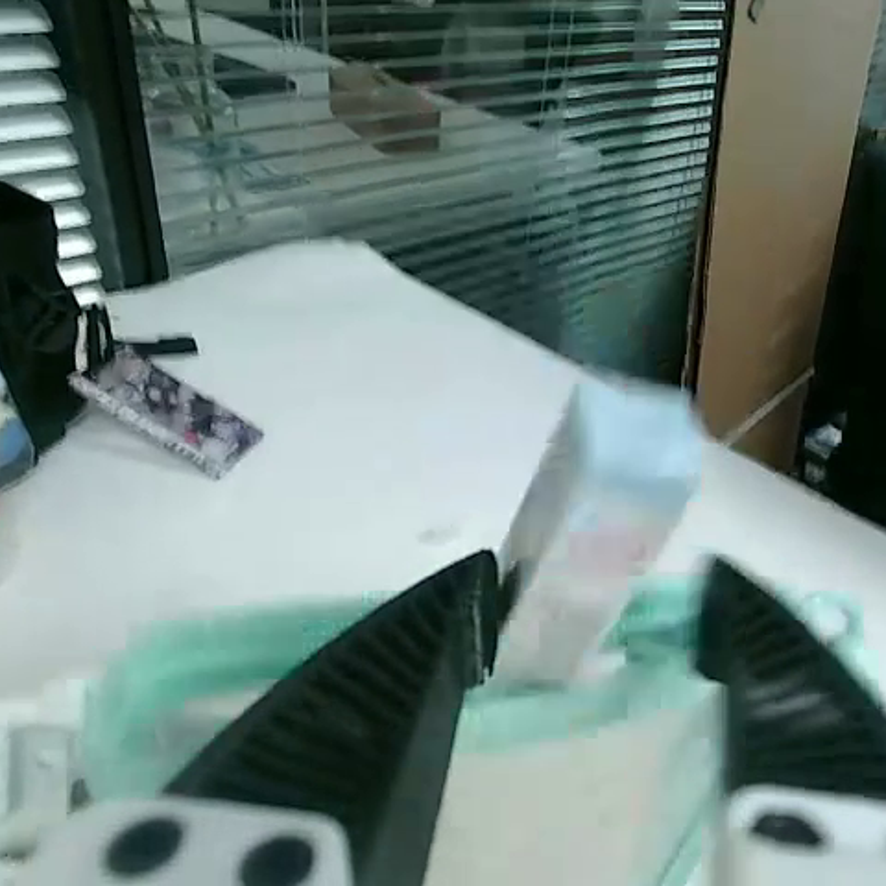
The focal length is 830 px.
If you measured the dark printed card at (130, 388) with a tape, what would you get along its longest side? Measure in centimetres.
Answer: 10 cm
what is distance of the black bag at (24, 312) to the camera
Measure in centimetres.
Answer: 45 cm
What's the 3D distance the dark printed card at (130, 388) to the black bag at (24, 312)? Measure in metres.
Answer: 0.07 m
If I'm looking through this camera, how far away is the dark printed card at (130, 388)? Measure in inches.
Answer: 20 in
